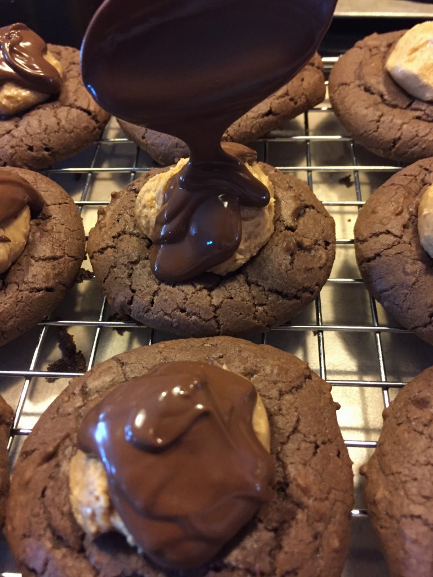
How far are the cookie with chocolate topping at column 217, row 292 and the glossy chocolate at column 180, row 458 from each other?
[A] 5.8 cm
[B] 3.0 cm
A
How far off is the glossy chocolate at column 180, row 458 from whoever took this picture?
[A] 7.0 cm
[B] 32.8 cm
[C] 15.2 cm
C
Tell me how far into the scene the tan peanut butter center at column 248, row 214 sits, measured from the camera.
[A] 4.0 cm
[B] 1.8 cm
[C] 8.7 cm
[D] 19.1 cm
D
Camera-to-cookie with chocolate topping at column 217, row 292 range?
[A] 13.5 cm
[B] 19.4 cm
B
Estimate how far the cookie crumb at column 67, row 356 lies from the tan peanut butter center at column 248, row 214 in the physical scene.
[A] 7.5 cm
[B] 10.4 cm
A
